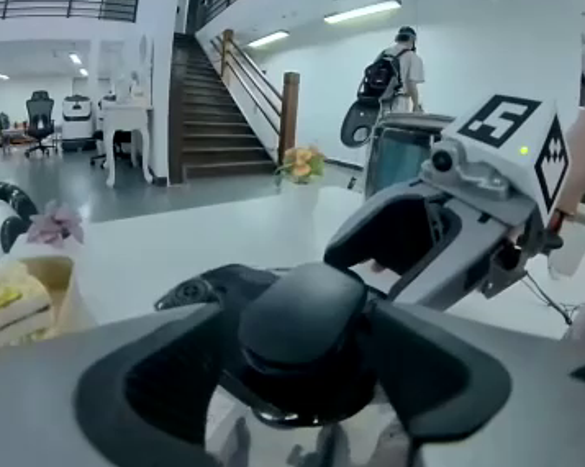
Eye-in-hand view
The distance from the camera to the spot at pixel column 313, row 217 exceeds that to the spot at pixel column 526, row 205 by 0.41 m.
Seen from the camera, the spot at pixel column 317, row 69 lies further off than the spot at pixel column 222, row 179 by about 1.03 m.
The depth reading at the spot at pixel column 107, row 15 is 3.33 m.
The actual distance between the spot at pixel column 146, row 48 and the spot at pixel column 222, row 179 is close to 1.66 m.
